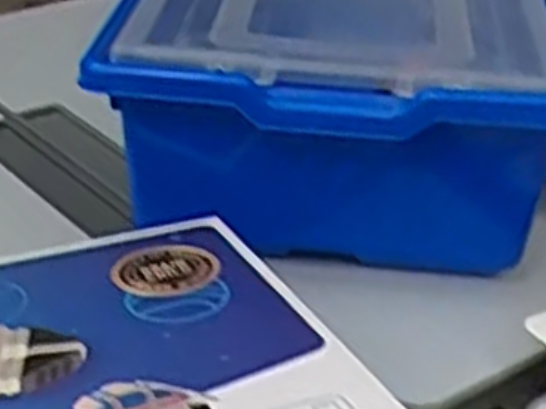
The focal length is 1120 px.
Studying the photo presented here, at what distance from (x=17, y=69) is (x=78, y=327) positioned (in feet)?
2.17

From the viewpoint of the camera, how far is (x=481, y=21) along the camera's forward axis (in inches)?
29.83

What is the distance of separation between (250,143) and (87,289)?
0.17 meters

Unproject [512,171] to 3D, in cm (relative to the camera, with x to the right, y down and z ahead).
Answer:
(14.4, -2.0, 69.4)

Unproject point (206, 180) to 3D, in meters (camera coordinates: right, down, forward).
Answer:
(-0.043, -0.015, 0.715)

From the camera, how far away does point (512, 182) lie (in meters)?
0.69

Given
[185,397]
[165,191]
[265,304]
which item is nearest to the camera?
[185,397]

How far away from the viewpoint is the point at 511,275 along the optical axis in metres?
0.72

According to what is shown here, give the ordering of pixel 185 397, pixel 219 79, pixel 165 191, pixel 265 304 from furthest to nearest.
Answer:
pixel 165 191
pixel 219 79
pixel 265 304
pixel 185 397

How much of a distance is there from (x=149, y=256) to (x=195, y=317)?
0.242ft

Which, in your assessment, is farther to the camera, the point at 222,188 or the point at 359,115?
the point at 222,188

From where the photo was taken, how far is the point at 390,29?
75.3cm

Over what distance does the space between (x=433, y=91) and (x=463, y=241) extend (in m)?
0.12

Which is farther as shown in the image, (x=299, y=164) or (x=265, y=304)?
(x=299, y=164)

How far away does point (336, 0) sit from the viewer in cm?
78.5

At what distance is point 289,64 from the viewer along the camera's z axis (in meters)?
0.66

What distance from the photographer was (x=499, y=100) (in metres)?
0.64

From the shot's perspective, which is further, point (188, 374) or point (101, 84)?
point (101, 84)

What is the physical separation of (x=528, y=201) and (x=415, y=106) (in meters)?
0.11

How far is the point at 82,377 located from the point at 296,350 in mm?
100

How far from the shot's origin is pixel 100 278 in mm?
601

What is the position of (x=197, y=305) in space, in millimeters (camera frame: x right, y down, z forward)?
(-39, 52, 571)

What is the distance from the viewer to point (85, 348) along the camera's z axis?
1.753 feet
